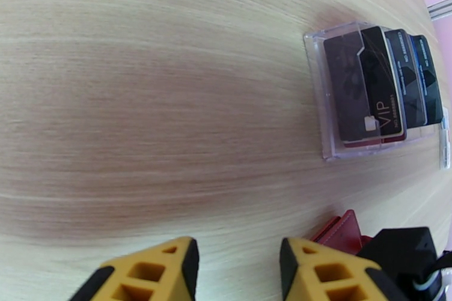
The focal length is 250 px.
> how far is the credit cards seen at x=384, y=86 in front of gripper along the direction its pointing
around 10.2 cm
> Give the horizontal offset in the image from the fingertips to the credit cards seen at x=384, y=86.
right by 11.1 cm
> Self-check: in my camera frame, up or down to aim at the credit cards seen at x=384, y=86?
up
